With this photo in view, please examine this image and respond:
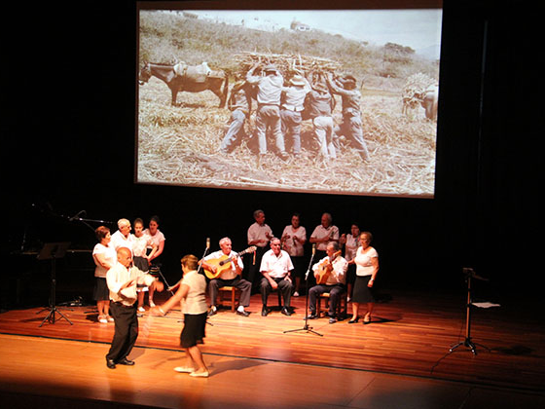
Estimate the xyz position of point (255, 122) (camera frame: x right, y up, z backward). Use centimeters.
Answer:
(-29, 139, -1111)

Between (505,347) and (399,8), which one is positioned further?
(399,8)

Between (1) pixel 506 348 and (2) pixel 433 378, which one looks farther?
(1) pixel 506 348

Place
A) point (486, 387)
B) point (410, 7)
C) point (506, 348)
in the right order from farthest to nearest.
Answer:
point (410, 7) → point (506, 348) → point (486, 387)

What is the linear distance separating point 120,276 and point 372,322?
409 centimetres

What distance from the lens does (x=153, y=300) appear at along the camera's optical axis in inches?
413

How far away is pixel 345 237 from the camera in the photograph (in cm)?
1074

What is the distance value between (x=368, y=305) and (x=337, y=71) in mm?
3865

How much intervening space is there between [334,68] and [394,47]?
102cm

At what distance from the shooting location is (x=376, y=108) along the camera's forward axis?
34.8 feet

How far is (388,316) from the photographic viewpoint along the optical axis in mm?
9787

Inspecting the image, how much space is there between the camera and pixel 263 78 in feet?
36.1

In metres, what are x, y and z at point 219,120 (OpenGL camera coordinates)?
(-0.91, 1.45, -11.26)

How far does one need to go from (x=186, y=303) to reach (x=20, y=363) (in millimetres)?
1951

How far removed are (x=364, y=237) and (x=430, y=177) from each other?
2.07 m

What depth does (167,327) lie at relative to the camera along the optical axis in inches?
340

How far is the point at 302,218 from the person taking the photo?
1210 cm

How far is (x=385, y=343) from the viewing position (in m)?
8.08

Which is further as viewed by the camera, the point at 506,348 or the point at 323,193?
the point at 323,193

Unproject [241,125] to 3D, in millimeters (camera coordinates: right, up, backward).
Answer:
(-523, 1353, -11173)

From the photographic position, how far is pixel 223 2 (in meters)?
11.0

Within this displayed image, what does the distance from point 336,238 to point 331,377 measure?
4.29 meters

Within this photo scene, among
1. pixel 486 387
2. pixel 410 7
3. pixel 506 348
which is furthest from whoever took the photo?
pixel 410 7
